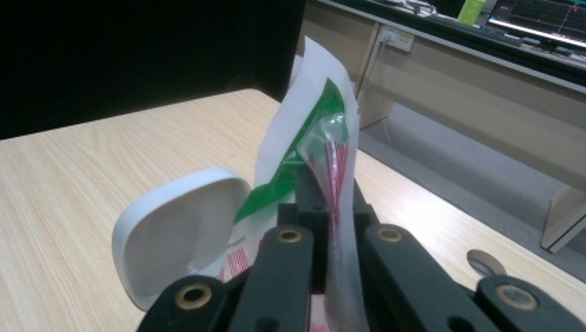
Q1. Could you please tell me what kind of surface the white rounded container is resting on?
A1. A light wooden tabletop

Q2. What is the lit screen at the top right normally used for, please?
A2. Displaying information

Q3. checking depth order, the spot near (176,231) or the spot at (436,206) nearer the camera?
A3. the spot near (176,231)

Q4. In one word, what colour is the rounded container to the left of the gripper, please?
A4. White

